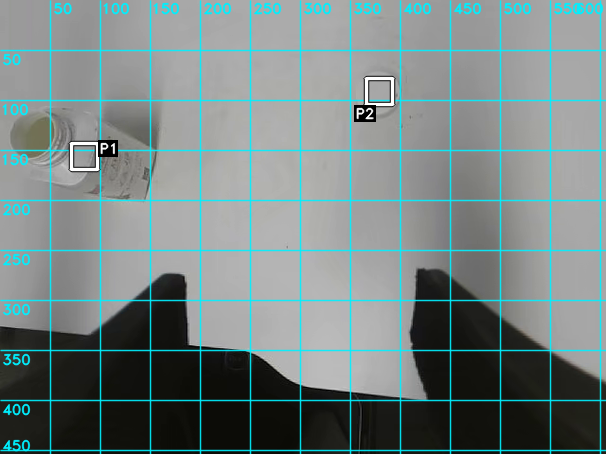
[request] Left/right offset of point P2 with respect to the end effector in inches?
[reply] Right by 3.0 in.
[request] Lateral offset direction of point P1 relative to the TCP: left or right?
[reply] Left.
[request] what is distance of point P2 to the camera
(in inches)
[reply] 16.1 in.
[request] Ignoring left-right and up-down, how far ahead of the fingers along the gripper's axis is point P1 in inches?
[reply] 9.2 in.
